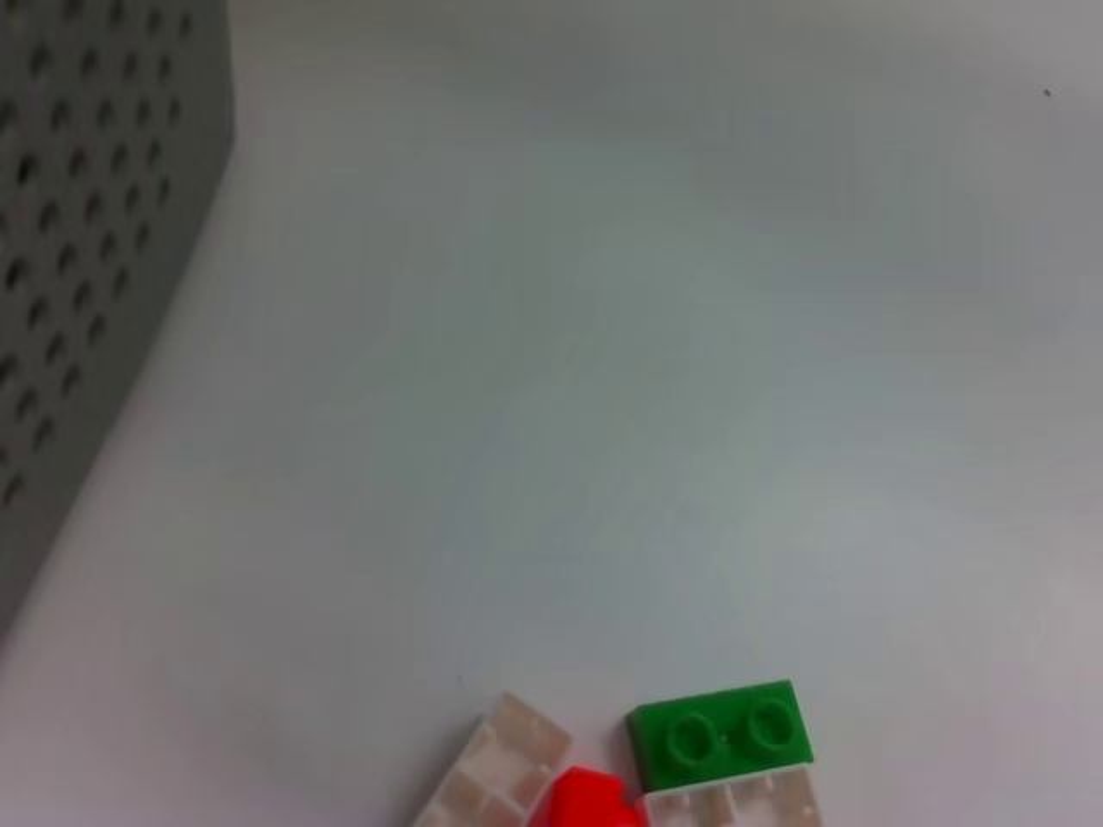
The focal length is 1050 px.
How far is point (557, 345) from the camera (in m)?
0.232
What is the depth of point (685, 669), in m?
0.204
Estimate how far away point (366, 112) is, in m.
0.252
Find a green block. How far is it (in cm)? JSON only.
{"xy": [745, 731], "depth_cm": 18.9}
